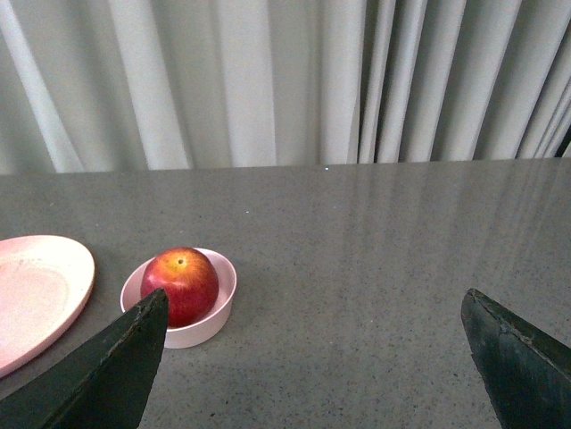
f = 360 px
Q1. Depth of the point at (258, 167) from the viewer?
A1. 74.8 cm

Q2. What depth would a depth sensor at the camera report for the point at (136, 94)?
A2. 64.4 cm

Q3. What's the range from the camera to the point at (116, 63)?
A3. 63.6 cm

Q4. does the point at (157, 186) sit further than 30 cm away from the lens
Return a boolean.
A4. true

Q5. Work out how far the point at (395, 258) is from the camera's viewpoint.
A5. 48.3 cm

